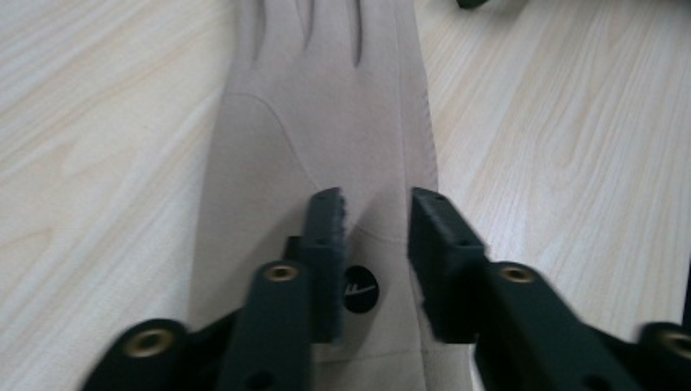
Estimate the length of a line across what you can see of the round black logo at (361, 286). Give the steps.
True size ≈ 1.7 cm
Edge pixels: (361, 266), (361, 313)
Size in pixels = 313 − 266 = 47 px
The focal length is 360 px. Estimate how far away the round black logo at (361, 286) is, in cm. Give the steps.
Depth = focal length × true size ÷ size in pixels = 360 × 1.7 ÷ 47 = 13.0 cm
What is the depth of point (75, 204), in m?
0.14
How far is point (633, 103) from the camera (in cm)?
20.2
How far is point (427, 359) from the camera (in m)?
0.12
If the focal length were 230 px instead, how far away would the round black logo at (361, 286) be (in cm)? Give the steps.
Depth = focal length × true size ÷ size in pixels = 230 × 1.7 ÷ 47 = 8.3 cm
